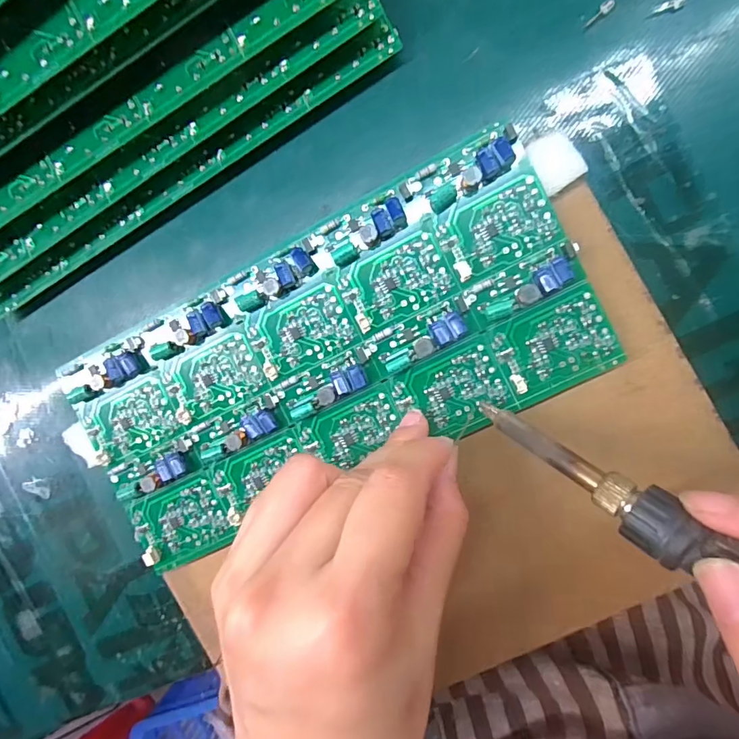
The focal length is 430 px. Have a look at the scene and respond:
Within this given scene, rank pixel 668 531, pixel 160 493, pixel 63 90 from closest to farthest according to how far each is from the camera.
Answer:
pixel 668 531
pixel 63 90
pixel 160 493

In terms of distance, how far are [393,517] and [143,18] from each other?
0.629 ft

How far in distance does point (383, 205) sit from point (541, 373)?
9.4cm

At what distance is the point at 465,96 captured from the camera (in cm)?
18.6

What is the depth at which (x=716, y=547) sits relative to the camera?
0.117m

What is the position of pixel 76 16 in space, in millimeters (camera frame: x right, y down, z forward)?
(-101, -121, 149)

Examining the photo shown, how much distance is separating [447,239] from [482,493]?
0.111 meters

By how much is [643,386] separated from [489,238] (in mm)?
90

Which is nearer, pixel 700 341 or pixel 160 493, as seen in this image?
pixel 700 341

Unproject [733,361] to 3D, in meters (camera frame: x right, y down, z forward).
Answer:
(0.150, -0.003, 0.178)

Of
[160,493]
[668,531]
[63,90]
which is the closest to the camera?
[668,531]

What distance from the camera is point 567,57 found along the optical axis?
0.177 metres

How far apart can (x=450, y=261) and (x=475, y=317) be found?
0.025m

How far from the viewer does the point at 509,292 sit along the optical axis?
0.176 meters

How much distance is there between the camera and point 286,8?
0.162 m

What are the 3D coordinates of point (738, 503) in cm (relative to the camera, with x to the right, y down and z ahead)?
(9.9, 3.6, 11.7)

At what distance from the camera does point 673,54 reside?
173 millimetres

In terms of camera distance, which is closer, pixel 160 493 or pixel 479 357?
pixel 479 357

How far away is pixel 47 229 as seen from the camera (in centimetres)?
19.2

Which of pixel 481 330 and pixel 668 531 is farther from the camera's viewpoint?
pixel 481 330

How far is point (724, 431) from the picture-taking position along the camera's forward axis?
17.9cm

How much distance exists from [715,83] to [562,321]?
11.1 cm

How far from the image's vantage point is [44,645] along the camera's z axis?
0.758 feet
